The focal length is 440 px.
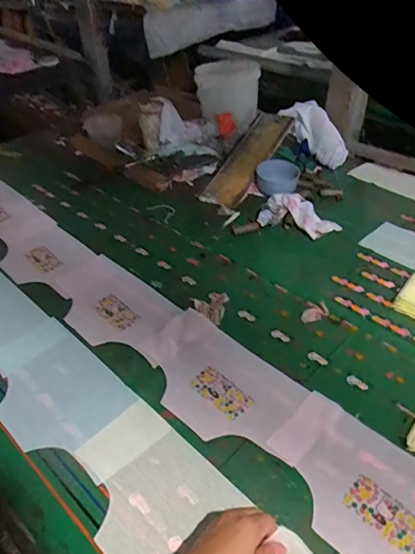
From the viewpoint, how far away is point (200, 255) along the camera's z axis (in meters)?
1.00

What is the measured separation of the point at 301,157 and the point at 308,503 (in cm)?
93.2

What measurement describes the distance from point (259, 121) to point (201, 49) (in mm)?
1298

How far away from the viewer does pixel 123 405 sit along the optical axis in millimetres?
685

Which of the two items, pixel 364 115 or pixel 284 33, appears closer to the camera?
pixel 364 115

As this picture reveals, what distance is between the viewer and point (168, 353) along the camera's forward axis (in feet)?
2.47

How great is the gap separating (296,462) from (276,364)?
165mm

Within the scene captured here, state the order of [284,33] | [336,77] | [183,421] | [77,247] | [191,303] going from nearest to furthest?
[183,421], [191,303], [77,247], [336,77], [284,33]

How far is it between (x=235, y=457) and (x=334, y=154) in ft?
2.86

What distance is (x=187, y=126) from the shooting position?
130.5cm

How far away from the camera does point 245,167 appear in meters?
1.17

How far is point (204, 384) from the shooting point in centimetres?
70.8

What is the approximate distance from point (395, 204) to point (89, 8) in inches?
72.48

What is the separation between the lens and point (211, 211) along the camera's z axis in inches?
43.41

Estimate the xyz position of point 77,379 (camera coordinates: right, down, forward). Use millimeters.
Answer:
(-216, 170, 737)

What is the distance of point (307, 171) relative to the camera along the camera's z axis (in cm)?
122.6

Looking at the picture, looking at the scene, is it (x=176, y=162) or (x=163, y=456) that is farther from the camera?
(x=176, y=162)

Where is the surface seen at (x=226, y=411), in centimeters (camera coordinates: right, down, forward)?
(2.8, 20.2, 67.1)

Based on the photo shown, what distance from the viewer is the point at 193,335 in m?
0.78

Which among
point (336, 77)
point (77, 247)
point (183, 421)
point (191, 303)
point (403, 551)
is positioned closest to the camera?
point (403, 551)

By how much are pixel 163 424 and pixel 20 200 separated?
759mm

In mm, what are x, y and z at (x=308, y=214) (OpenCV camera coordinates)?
(234, -144, 1027)

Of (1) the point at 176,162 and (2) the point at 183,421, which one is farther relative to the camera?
(1) the point at 176,162
